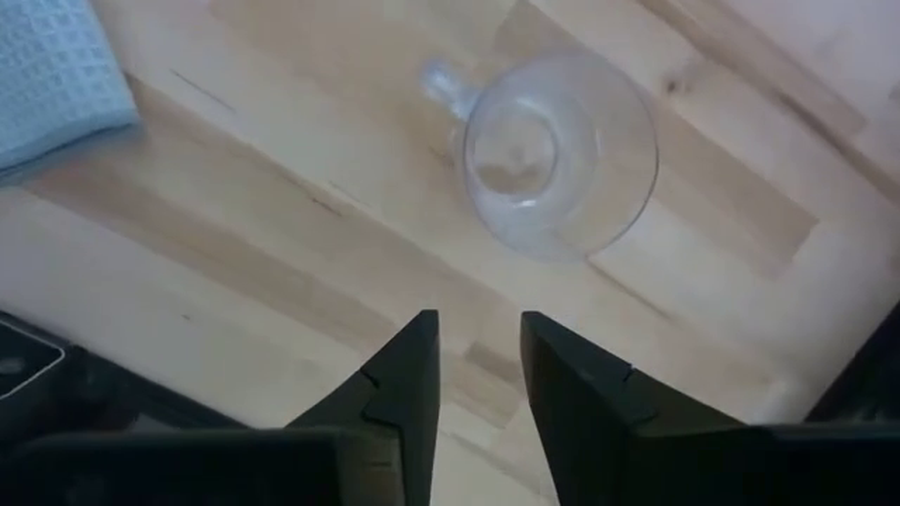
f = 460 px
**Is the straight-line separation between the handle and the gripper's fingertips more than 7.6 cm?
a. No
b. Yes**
b. Yes

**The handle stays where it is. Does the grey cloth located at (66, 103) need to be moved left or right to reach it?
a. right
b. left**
a. right

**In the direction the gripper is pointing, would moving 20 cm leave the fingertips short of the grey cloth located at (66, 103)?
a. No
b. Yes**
a. No

